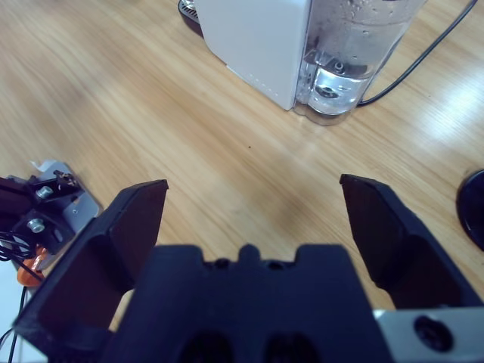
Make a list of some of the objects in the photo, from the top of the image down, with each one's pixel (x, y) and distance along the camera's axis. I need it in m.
1. white coffee machine: [316, 59]; 0.224 m
2. black round object: [470, 203]; 0.258 m

